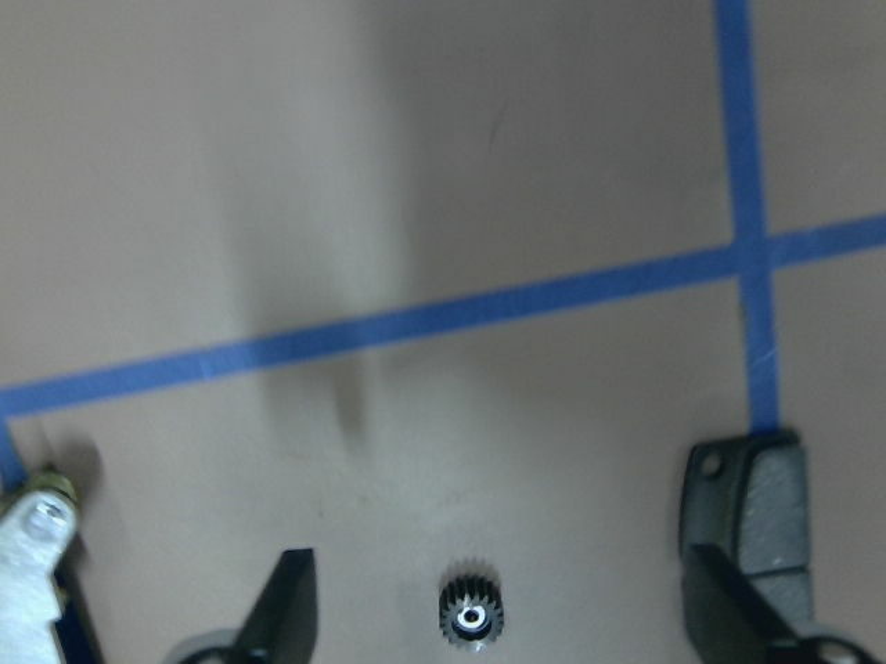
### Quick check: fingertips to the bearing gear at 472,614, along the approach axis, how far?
The bearing gear at 472,614: 5.1 centimetres.

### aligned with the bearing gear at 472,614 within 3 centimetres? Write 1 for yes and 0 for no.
0

